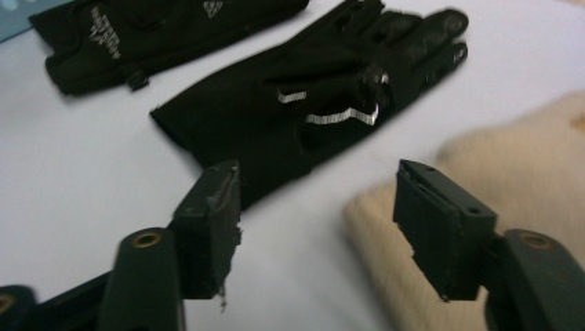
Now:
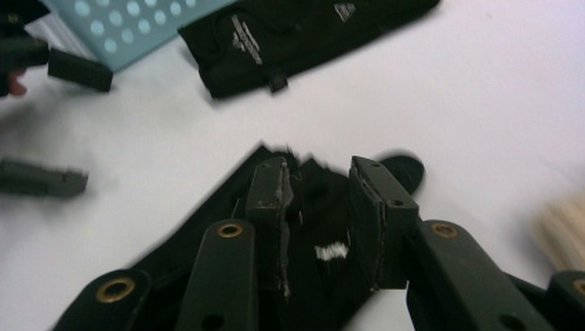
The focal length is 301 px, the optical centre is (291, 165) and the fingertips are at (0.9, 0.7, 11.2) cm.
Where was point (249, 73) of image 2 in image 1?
[104, 69]
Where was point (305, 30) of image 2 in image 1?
[170, 26]
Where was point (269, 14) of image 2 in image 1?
[133, 7]
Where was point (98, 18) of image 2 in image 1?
out of view
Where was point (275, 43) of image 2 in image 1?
[135, 38]
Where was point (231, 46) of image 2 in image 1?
[87, 38]
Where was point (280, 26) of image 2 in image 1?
[143, 21]
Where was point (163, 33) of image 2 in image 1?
[15, 21]
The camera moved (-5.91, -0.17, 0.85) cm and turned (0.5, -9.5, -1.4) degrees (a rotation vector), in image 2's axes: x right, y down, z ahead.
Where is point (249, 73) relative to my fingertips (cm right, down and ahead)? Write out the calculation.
In image 1: (104, 69)
Lens distortion: small
Without the rotation = (104, 69) rotated by (-0.5, 9.5, 1.4) degrees = (170, 76)
Parallax in x = 170 − 249 = -79 px
Pixels from centre = 170 − 291 = -121 px
Depth = (focal length × move right − pixels from centre × move ahead) ÷ parallax = (301 × (-5.91) − (-121) × 0.85) ÷ (-79) = (-1778.91 − (-102.85)) ÷ (-79) = -1676.06 ÷ (-79) = 21.2 cm
Right of the camera = (x − centre x) × depth ÷ focal length = (249 − 291) × 21.2 ÷ 301 = -3.0 cm
Down from the camera = (y − centre y) × depth ÷ focal length = (73 − 165) × 21.2 ÷ 301 = -6.5 cm
Offset = (right, down, depth) − fingertips = (-3.0, -6.5, 21.2) − (0.9, 0.7, 11.2) = (-3.9, -7.2, 10.0) cm
Between the fingers? no
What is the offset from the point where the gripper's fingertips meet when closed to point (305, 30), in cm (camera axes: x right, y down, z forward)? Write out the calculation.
In image 1: (170, 26)
Lens distortion: small
Without the rotation = (170, 26) rotated by (-0.5, 9.5, 1.4) degrees = (228, 34)
Parallax in x = 228 − 305 = -77 px
Pixels from centre = 228 − 291 = -63 px
Depth = (focal length × move right − pixels from centre × move ahead) ÷ parallax = (301 × (-5.91) − (-63) × 0.85) ÷ (-77) = (-1778.91 − (-53.55)) ÷ (-77) = -1725.36 ÷ (-77) = 22.4 cm
Right of the camera = (x − centre x) × depth ÷ focal length = (305 − 291) × 22.4 ÷ 301 = 1.0 cm
Down from the camera = (y − centre y) × depth ÷ focal length = (30 − 165) × 22.4 ÷ 301 = -10.0 cm
Offset = (right, down, depth) − fingertips = (1.0, -10.0, 22.4) − (0.9, 0.7, 11.2) = (0.1, -10.7, 11.2) cm
Between the fingers? no
